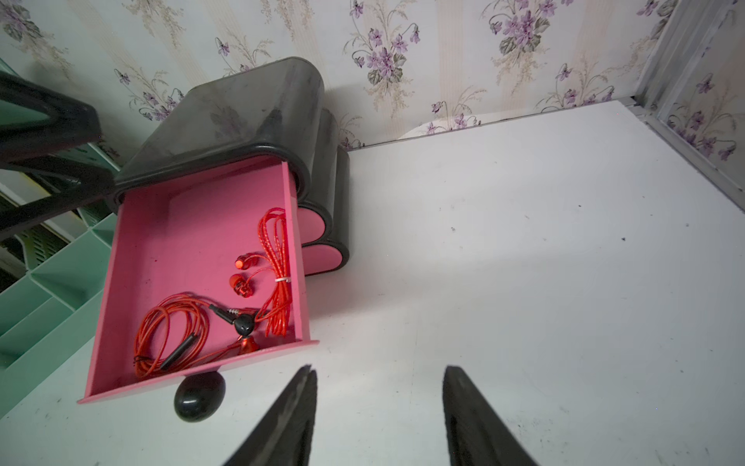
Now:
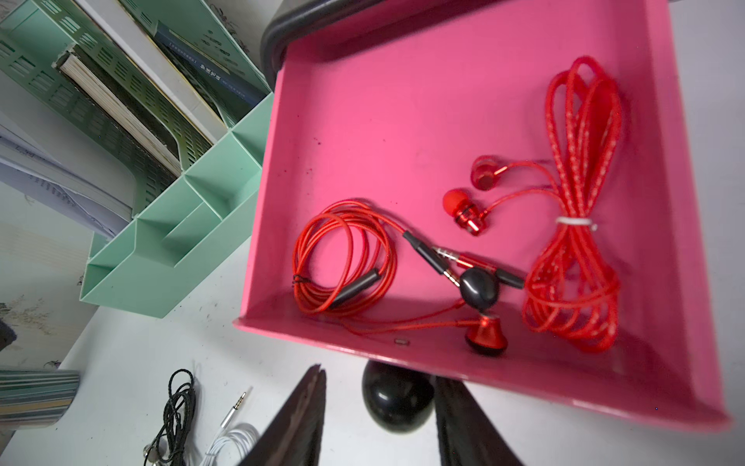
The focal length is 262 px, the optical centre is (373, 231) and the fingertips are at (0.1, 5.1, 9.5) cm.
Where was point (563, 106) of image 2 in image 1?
[271, 229]
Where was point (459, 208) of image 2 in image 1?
[236, 283]
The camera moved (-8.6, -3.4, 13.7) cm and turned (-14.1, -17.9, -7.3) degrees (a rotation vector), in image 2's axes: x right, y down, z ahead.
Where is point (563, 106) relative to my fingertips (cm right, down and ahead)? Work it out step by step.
Same point in image 1: (271, 229)
Lens distortion: small
With the camera's turn undone = (271, 229) rotated by (14.1, 17.9, 7.3) degrees = (361, 157)
Disparity in x = 361 − 563 = -202 px
Pixels from centre = 361 − 373 = -12 px
Depth = (focal length × move right − pixels from centre × move ahead) ÷ disparity = (262 × (-8.6) − (-12) × 13.7) ÷ (-202) = (-2253.2 − (-164.4)) ÷ (-202) = -2088.8 ÷ (-202) = 10.3 cm
Right of the camera ≈ 7.5 cm
Down from the camera ≈ -4.6 cm
From the fingertips = (right, down, depth) − fingertips = (7.5, -4.6, 10.3) − (0.1, 5.1, 9.5) = (7.4, -9.7, 0.8) cm
Between the fingers? no
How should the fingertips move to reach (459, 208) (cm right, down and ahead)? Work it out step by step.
Same point in image 1: (236, 283)
Lens distortion: small
With the camera's turn undone = (236, 283) rotated by (14.1, 17.9, 7.3) degrees = (328, 205)
Disparity in x = 328 − 459 = -131 px
Pixels from centre = 328 − 373 = -45 px
Depth = (focal length × move right − pixels from centre × move ahead) ÷ disparity = (262 × (-8.6) − (-45) × 13.7) ÷ (-131) = (-2253.2 − (-616.5)) ÷ (-131) = -1636.7 ÷ (-131) = 12.5 cm
Right of the camera = (x − centre x) × depth ÷ focal length = (459 − 373) × 12.5 ÷ 262 = 4.1 cm
Down from the camera = (y − centre y) × depth ÷ focal length = (208 − 231) × 12.5 ÷ 262 = -1.1 cm
From the fingertips = (right, down, depth) − fingertips = (4.1, -1.1, 12.5) − (0.1, 5.1, 9.5) = (4.0, -6.2, 3.0) cm
Between the fingers? no
